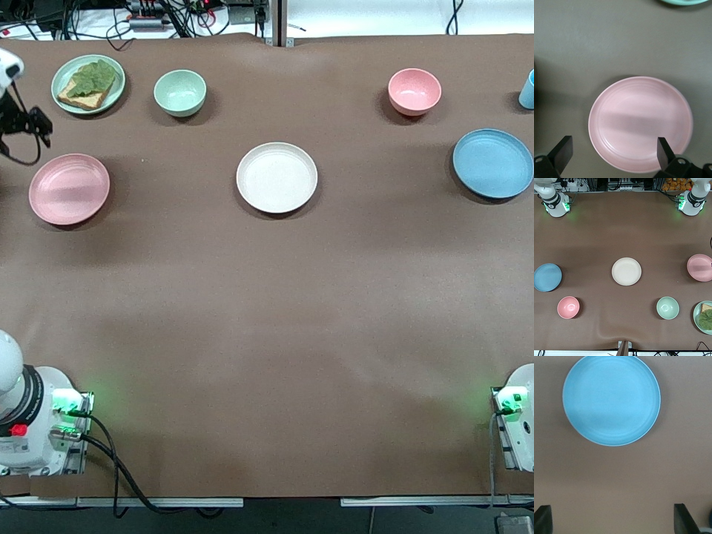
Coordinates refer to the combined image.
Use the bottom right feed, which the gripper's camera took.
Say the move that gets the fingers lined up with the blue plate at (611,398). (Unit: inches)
0.8 inches to the left and 3.8 inches up

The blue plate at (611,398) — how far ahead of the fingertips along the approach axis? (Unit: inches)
11.4 inches

